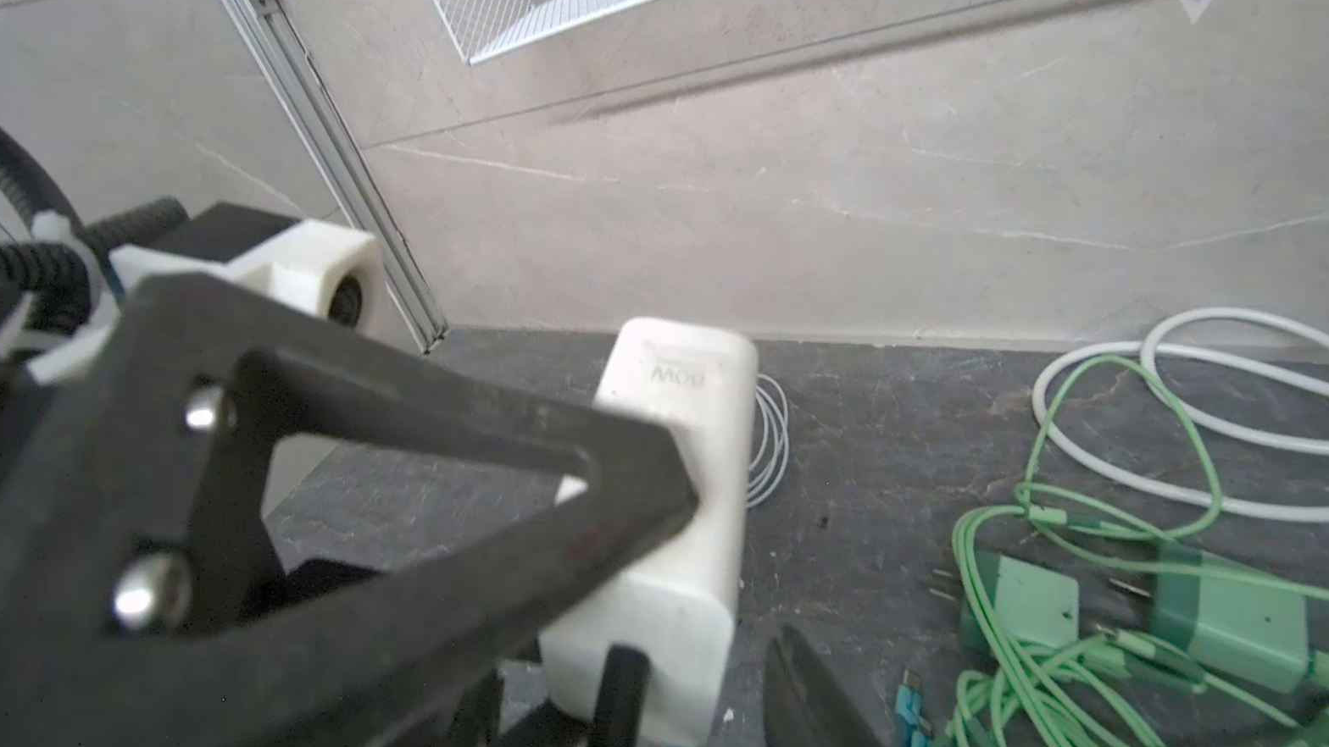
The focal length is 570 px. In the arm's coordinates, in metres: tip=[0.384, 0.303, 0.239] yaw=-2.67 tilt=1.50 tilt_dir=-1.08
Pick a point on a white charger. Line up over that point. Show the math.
White charger: at (681, 373)
Where the gripper would land: (626, 647)
Offset right in the image ≈ 0.017 m
Offset up in the image ≈ 0.036 m
Image right, in the arm's axes = (cos(yaw), sin(yaw)) = (cos(-2.67), sin(-2.67)) = (-0.891, -0.454)
Image up, in the arm's axes = (-sin(yaw), cos(yaw)) = (0.454, -0.891)
Move = offset right × image right + offset up × image up = 0.017 × (-0.891, -0.454) + 0.036 × (0.454, -0.891) = (0.001, -0.040) m
Goal = tip + move = (0.384, 0.303) + (0.001, -0.040) = (0.385, 0.263) m
Distance to move = √(0.001² + (-0.040)²) = 0.040 m
Lined up to begin with (within 0.02 m)? 0.040 ≥ 0.02, so no
